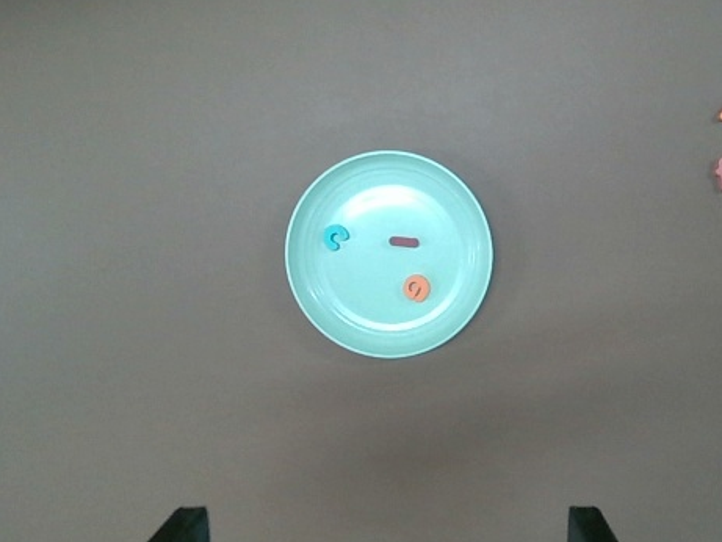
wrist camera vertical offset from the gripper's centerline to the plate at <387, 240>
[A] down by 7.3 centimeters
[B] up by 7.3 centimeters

B

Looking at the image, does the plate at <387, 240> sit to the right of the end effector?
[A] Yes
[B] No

B

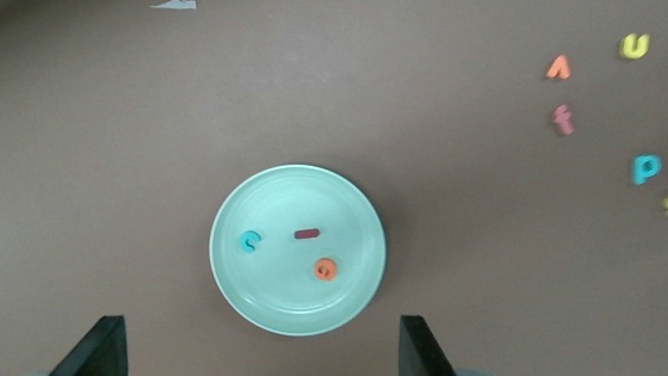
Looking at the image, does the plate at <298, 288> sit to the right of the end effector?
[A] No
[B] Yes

B

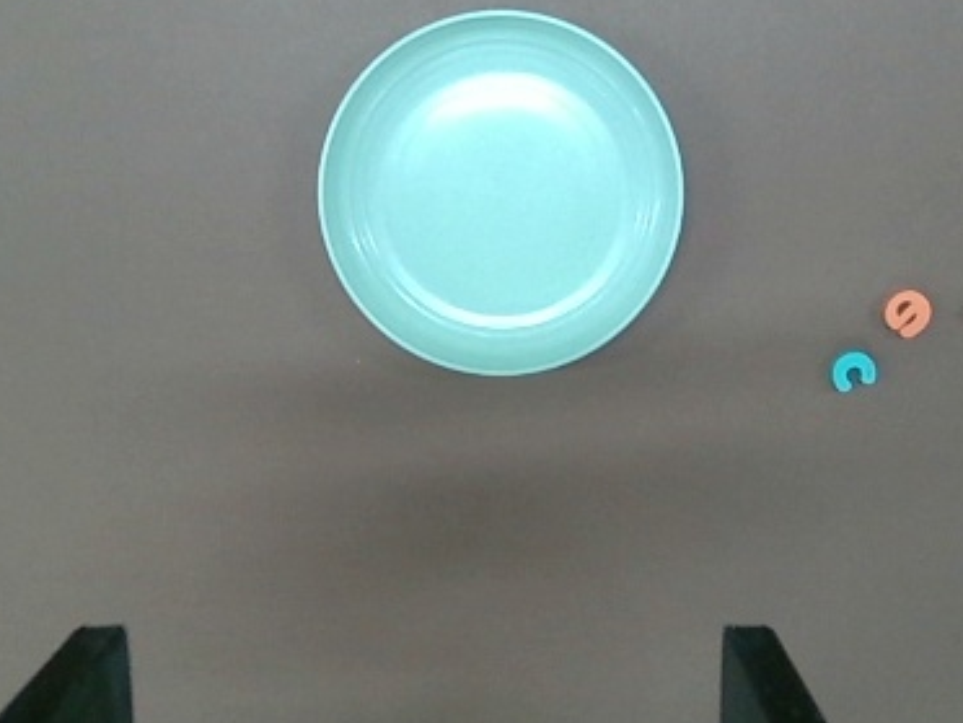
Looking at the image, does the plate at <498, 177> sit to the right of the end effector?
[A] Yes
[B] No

A

